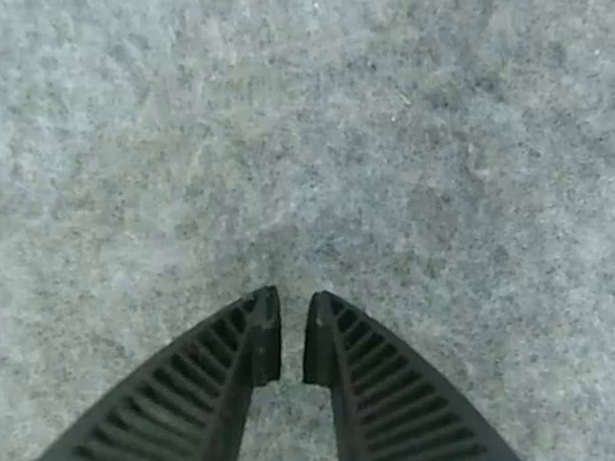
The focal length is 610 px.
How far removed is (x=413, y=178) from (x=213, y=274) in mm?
50

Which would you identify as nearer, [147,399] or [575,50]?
[147,399]

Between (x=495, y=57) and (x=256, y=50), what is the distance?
0.057 m

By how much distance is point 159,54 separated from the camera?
13.3 cm

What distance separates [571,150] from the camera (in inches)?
5.80

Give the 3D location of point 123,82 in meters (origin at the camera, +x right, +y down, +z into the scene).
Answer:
(-0.040, -0.032, 0.132)

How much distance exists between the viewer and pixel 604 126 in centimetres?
14.9

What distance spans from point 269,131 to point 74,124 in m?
0.041

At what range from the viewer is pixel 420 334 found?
0.141m

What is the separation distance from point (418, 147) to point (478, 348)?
4.8 cm

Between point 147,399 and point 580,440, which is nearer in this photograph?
point 147,399

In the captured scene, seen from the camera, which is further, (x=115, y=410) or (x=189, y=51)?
(x=189, y=51)

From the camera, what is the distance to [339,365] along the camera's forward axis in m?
0.104

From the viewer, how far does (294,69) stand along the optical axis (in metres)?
0.138

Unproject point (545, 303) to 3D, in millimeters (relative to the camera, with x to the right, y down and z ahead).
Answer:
(56, 17, 146)

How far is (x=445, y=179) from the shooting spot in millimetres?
142

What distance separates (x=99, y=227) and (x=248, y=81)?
45 millimetres

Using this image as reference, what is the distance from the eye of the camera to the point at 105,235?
5.16 inches

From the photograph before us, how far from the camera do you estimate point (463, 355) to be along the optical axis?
5.61 inches

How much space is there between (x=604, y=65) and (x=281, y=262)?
3.66 inches

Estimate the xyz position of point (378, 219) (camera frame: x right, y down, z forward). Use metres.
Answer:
(0.016, -0.003, 0.140)
